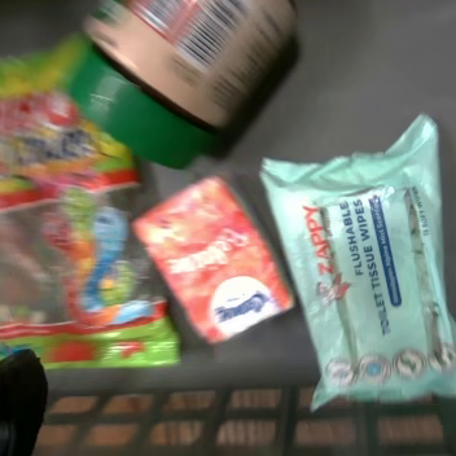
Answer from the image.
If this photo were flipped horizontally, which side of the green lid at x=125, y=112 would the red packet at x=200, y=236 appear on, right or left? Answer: left
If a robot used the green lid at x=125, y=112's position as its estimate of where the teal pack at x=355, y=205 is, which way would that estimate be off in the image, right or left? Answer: left
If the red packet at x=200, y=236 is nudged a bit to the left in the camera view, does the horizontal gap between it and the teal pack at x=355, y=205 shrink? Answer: no
